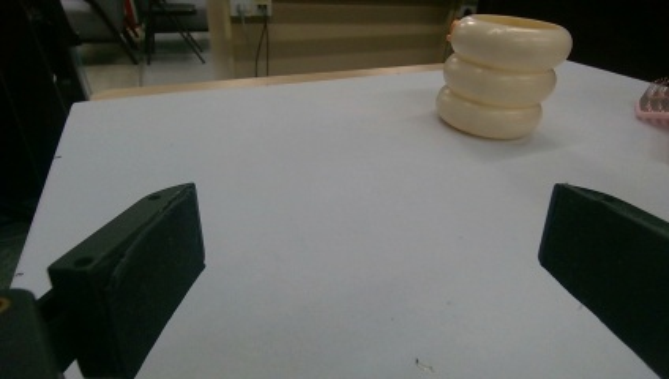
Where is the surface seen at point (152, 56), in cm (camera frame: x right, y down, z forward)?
(-165.9, -121.6, 309.9)

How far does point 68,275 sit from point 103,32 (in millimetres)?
3556

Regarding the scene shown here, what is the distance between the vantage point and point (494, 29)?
28.9cm

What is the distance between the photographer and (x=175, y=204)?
0.08m

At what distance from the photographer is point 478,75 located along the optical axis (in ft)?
1.01

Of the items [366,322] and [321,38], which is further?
[321,38]

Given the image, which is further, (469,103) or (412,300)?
(469,103)

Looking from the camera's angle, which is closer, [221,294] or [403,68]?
[221,294]

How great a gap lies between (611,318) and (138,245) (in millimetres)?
102

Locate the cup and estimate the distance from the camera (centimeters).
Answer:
(505, 75), 29.8 centimeters

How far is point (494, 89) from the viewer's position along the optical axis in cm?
30.5

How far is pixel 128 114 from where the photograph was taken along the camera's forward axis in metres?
0.34

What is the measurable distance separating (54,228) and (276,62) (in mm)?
1497

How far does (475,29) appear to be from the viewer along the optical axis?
0.30 metres

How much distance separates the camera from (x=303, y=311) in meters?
0.16

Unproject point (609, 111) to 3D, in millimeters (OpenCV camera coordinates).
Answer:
(346, -98, 427)

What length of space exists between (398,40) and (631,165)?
162.2cm

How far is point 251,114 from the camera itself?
0.36 meters
